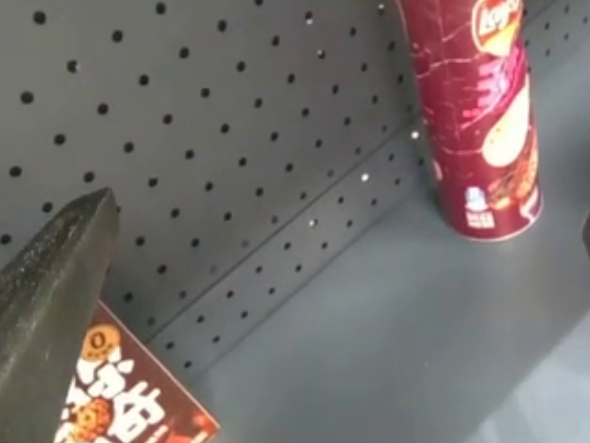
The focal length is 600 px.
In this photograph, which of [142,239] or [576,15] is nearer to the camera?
[142,239]

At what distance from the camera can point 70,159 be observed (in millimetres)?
299

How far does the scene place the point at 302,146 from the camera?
381 millimetres

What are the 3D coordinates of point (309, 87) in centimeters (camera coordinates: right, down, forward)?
(0.9, -8.2, 36.9)

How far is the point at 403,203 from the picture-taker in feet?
1.464

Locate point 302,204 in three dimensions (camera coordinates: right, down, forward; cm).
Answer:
(0.5, -1.1, 39.9)

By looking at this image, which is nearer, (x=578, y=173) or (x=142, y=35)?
(x=142, y=35)

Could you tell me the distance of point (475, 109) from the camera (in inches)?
13.44

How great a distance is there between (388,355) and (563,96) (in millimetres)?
277

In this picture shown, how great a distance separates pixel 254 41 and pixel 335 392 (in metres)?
0.209

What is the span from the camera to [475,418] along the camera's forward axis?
317 millimetres

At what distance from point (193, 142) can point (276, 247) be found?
97 mm

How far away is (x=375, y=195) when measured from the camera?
0.435 meters

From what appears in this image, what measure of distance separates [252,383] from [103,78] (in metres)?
0.202

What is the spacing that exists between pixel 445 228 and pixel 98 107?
0.808 ft

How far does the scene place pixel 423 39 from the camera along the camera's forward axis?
32.2 centimetres

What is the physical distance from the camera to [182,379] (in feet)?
1.250

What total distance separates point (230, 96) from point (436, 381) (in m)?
0.201

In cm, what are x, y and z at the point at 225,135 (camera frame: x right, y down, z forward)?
(-4.0, -4.9, 34.6)

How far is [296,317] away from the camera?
403 millimetres
